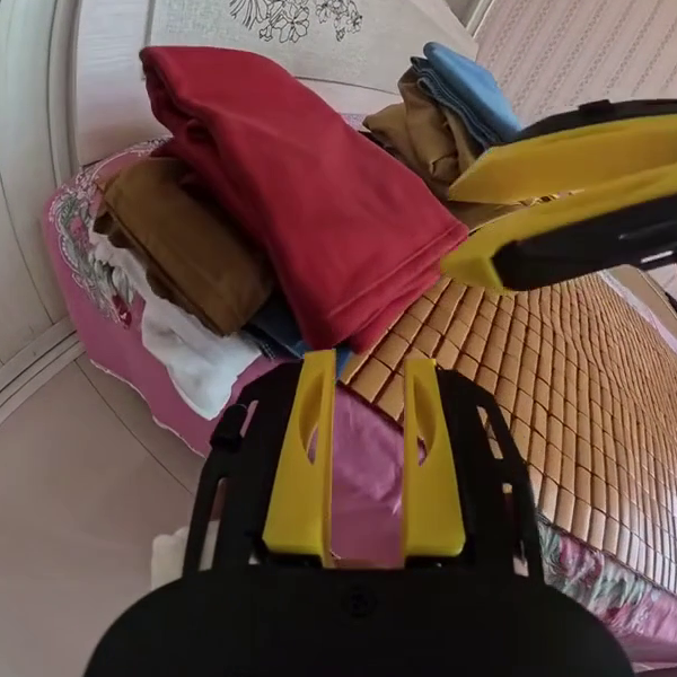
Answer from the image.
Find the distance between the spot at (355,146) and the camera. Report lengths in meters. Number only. 0.295
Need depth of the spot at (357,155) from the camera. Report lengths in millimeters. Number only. 287
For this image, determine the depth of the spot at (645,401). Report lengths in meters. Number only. 0.394
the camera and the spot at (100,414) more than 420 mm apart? yes
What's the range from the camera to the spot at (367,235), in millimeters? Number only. 240
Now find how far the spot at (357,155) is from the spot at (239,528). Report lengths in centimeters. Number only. 32.0
